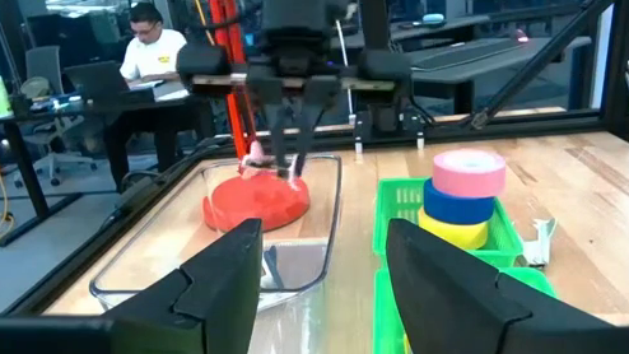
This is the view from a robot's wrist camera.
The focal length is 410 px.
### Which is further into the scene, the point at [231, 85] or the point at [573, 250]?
the point at [573, 250]

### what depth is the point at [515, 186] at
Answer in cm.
about 56.7 cm

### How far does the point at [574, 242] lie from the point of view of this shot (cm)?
about 43.3 cm

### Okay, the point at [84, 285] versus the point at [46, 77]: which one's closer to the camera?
the point at [84, 285]

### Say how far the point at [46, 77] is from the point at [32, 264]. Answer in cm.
about 188.6 cm

